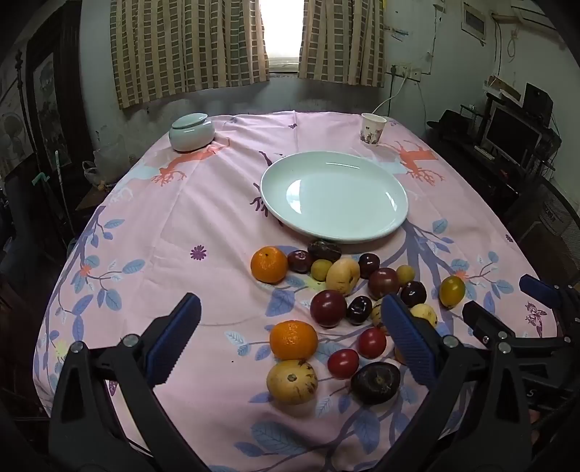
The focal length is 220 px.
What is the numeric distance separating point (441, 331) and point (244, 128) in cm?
69.2

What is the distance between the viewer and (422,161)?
0.500 metres

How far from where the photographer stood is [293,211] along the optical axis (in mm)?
360

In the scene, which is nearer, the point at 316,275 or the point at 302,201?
the point at 316,275

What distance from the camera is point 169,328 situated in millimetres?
76

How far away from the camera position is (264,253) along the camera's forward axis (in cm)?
26.4

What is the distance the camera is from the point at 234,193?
1.333 ft

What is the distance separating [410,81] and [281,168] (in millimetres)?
1257

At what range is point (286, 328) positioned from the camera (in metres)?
0.193

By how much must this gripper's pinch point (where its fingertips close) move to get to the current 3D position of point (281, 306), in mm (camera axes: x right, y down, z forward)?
(-9, 53, 117)

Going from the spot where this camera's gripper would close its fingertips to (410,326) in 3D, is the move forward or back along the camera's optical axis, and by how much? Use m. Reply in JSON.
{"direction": "back", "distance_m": 0.051}

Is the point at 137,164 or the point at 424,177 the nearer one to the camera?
the point at 424,177

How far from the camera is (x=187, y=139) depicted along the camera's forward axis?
1.736 ft

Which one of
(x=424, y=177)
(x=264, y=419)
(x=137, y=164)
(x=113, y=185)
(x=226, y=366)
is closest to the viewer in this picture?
(x=264, y=419)

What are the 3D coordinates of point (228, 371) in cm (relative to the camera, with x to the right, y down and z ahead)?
(-6.4, 14.6, 19.2)

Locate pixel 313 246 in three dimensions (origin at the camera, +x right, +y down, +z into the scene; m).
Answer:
(0.029, 0.021, 0.281)

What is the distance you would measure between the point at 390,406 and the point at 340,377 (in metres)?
0.063

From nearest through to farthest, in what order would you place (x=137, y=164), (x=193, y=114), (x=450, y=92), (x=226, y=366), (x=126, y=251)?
1. (x=226, y=366)
2. (x=126, y=251)
3. (x=137, y=164)
4. (x=193, y=114)
5. (x=450, y=92)

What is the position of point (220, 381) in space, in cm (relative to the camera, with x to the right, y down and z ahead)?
(-7.1, 15.4, 18.2)

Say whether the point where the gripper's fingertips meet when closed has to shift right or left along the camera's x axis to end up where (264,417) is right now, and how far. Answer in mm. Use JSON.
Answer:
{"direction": "left", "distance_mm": 22}

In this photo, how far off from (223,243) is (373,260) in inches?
8.30

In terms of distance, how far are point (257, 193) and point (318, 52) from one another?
3.187 ft

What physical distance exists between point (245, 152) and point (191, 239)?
29.3cm

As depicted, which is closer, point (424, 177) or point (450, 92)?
point (424, 177)

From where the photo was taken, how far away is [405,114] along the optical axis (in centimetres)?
115.7

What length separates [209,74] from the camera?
872 millimetres

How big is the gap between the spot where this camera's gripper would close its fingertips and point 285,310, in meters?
0.127
